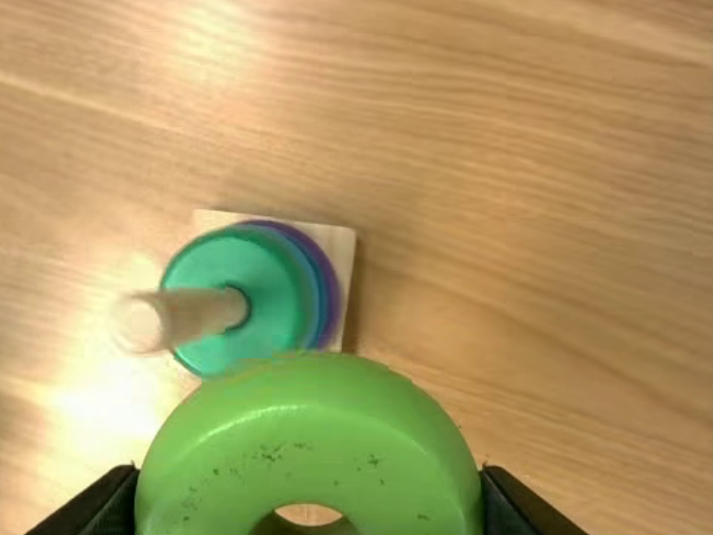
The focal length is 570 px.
**How far apart are the surface at (624, 469) and the surface at (700, 198) in real space, point to point? Reply in plain English.**
I get 0.15 metres.

**How far is the surface at (478, 91) from where the picture was taken? Reply in plain English.**
Depth: 0.30 metres.

**How far away from the viewer does the surface at (164, 412) sit? Reply in plain English.**
Looks like 0.30 metres.

**For this image, determine the depth of the surface at (460, 528). Reply in plain English.**
Estimated at 0.08 metres.

**Which of these is closer to the viewer: the surface at (219, 249) or the surface at (624, 469)? Reply in plain English.**
The closer one is the surface at (219, 249).

**Distance of the surface at (78, 110) from the lens? Reply in plain English.**
0.30 metres, roughly.

**More than 0.2 metres between the camera and the surface at (700, 198)? Write 1 for yes and 0 for no.**
1

